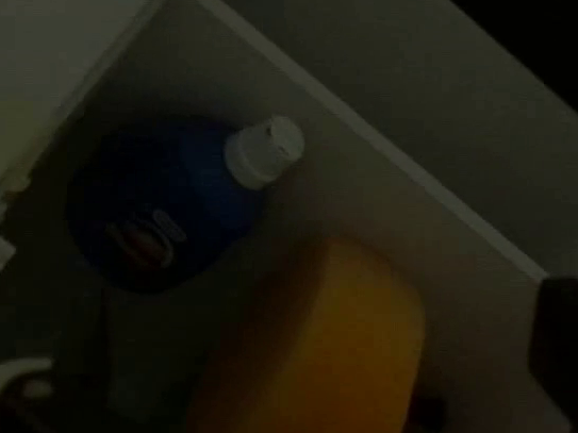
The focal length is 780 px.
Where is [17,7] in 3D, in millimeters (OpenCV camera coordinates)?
(-75, -58, 209)

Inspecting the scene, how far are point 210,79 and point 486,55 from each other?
0.134 meters

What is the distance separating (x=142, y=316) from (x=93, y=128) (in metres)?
0.109

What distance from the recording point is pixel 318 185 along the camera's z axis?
33.5 centimetres

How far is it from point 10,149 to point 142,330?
23.6cm

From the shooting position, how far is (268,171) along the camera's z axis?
31.4 cm

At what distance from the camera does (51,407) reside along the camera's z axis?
10.5 centimetres

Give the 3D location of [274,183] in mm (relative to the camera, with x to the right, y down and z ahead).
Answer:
(-7, -14, 342)

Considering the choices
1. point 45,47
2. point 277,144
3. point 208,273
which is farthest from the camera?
point 208,273

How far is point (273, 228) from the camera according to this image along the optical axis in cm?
35.6

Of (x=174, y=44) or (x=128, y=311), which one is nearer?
(x=174, y=44)

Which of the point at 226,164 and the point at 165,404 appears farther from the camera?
the point at 165,404

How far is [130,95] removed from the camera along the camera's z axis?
33.3cm

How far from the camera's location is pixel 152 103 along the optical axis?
1.091ft

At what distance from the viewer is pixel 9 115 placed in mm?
192

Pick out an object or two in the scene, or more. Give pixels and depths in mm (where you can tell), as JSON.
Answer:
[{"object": "bottle", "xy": [171, 209], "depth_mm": 326}, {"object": "sponge", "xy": [336, 366]}]

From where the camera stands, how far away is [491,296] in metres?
0.342
